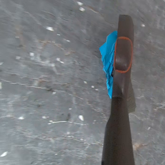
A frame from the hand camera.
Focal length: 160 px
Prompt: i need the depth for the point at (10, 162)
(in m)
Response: 0.225 m

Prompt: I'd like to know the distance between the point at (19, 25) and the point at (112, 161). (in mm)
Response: 189 mm

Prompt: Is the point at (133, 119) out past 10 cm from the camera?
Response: yes

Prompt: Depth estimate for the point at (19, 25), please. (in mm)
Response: 217 mm

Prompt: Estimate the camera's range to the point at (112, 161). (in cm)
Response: 8.8 cm

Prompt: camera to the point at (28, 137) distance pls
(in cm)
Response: 22.8 cm

